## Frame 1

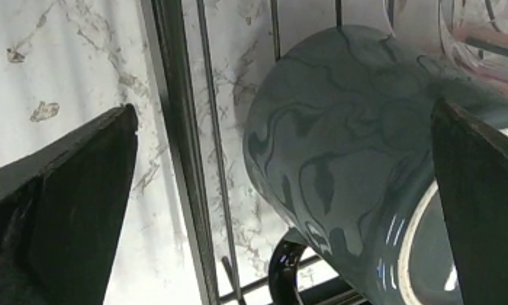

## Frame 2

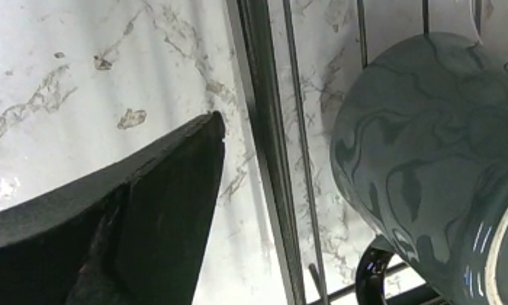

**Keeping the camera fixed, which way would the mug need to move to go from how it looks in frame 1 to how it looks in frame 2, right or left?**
right

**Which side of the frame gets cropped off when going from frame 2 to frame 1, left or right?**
left

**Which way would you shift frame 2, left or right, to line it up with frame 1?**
left

